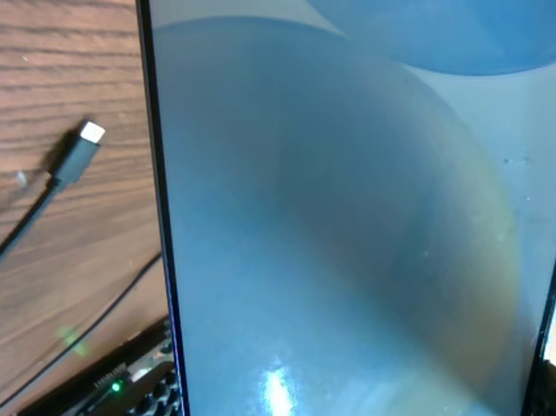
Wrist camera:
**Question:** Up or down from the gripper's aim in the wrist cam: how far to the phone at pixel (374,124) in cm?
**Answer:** Up 5.7 cm

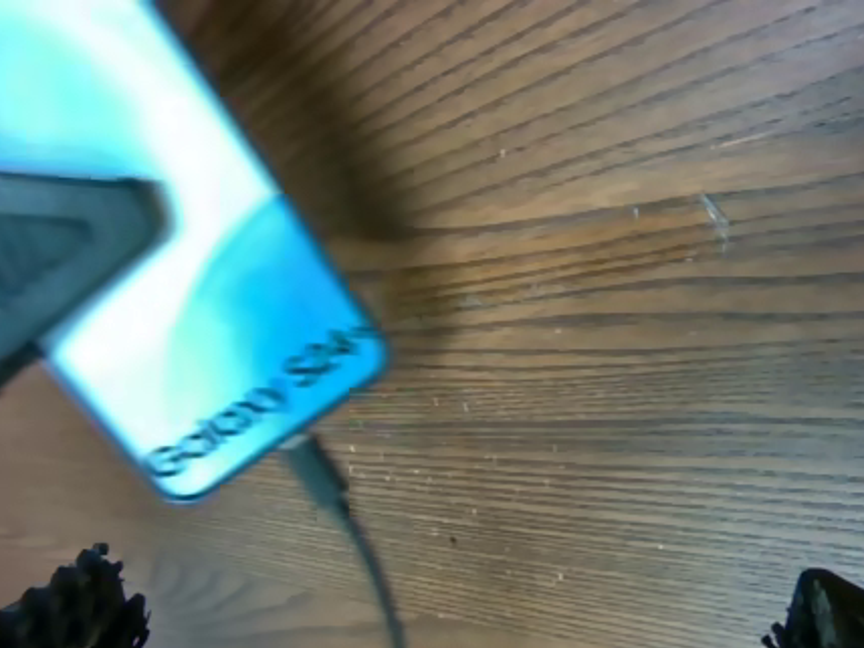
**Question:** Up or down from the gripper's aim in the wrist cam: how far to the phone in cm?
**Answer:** Up 0.3 cm

